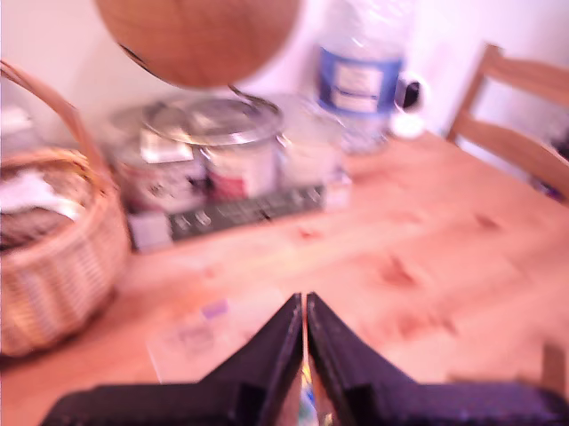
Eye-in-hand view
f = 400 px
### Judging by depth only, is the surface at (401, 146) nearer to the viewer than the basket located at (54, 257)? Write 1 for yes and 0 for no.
0

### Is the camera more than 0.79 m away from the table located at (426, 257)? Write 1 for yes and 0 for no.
0

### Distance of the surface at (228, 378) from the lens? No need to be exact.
about 8 cm

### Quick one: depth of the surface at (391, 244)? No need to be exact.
about 54 cm

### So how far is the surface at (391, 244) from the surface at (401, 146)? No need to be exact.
about 31 cm

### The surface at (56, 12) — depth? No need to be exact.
about 52 cm

